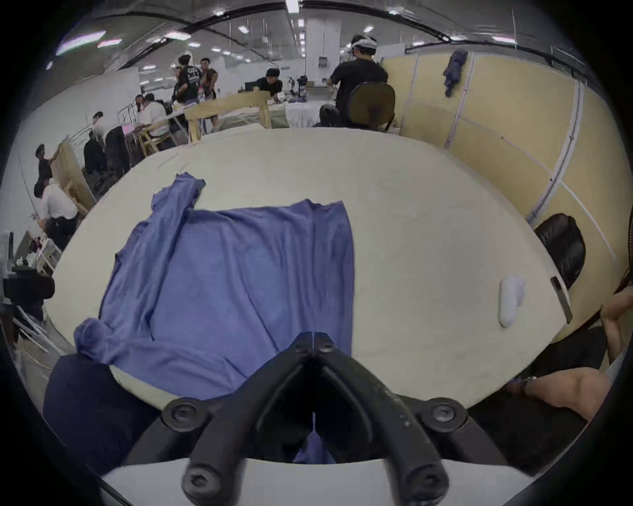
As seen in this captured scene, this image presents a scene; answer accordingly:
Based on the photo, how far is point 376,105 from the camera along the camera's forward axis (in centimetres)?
108.6

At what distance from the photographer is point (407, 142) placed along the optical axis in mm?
833

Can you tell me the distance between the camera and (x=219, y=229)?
0.32 m

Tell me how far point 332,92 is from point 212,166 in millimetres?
5999

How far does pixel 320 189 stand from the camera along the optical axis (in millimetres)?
429

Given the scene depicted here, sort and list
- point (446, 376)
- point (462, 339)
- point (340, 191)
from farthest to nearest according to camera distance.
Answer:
point (340, 191) → point (462, 339) → point (446, 376)

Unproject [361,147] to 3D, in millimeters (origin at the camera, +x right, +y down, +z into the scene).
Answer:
(182, -432, 666)

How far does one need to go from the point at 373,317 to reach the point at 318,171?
41.4 cm

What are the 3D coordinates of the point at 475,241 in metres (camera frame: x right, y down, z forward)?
(0.372, -0.027, 0.334)

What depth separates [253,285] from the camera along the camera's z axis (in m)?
0.25

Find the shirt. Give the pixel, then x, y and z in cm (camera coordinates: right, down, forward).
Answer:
(240, 273), at (-11.3, 3.0, 26.1)

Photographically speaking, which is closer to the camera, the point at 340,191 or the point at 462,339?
the point at 462,339

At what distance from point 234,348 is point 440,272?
33.7 centimetres

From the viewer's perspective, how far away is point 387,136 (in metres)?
0.86

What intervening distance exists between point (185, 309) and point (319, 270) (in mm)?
207

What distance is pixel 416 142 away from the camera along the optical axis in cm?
86.9

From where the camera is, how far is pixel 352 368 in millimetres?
70

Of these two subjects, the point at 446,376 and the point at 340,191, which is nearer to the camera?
the point at 446,376
